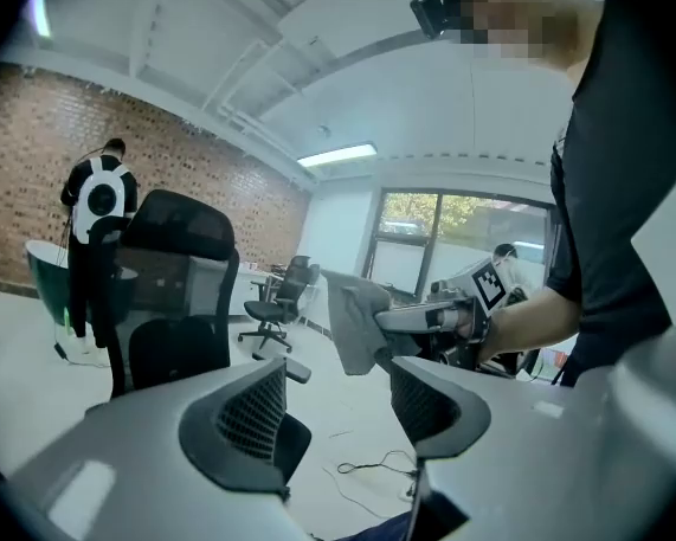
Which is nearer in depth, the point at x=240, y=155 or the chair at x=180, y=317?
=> The chair at x=180, y=317
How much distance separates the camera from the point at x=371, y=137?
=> 6.9 feet
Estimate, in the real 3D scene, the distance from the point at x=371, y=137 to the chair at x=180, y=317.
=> 8.9 feet
